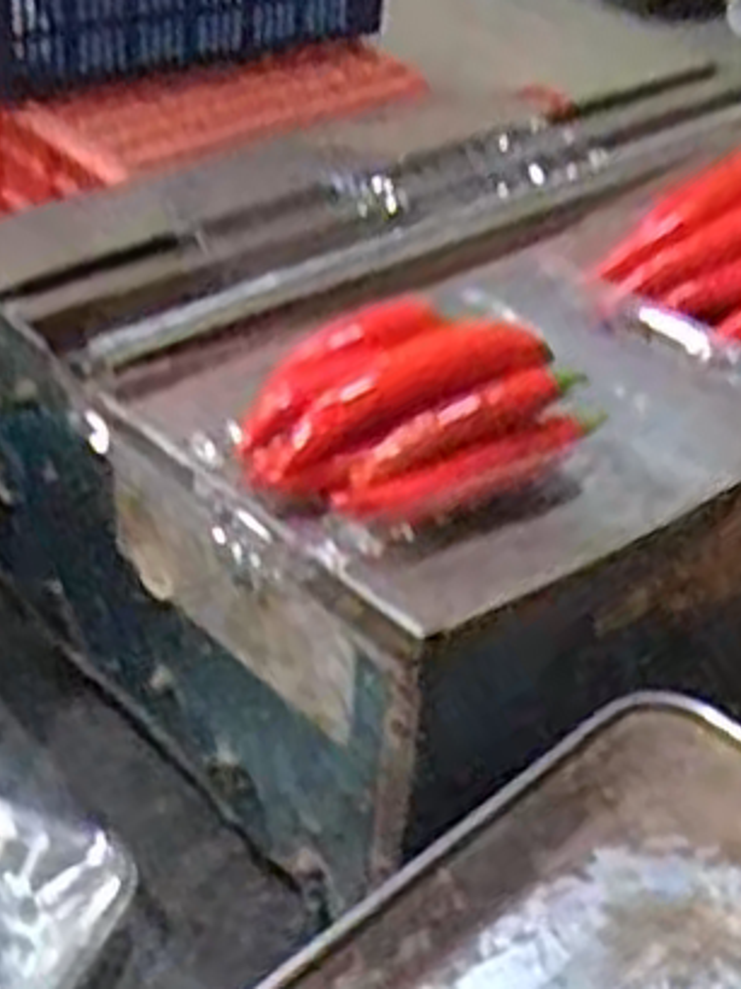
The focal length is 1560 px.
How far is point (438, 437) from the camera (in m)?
0.539
